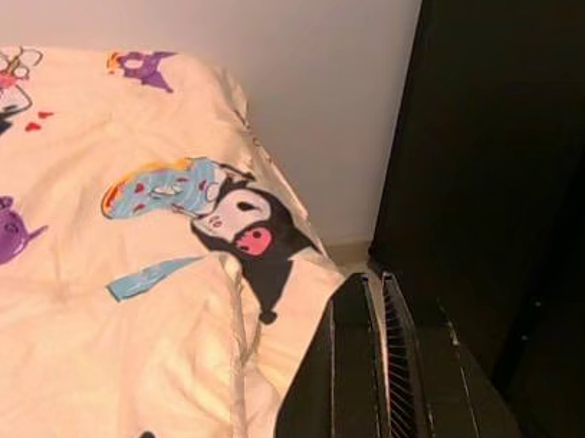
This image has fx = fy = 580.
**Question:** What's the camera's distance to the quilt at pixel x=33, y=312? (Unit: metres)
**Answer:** 0.462 m

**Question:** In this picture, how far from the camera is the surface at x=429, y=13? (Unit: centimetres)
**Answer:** 104.4 cm

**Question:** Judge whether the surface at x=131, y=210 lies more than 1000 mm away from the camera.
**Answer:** no

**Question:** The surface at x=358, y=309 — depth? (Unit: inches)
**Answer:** 3.6 in

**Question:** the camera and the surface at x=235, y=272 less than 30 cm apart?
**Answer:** no

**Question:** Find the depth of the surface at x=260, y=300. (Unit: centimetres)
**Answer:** 54.5 cm

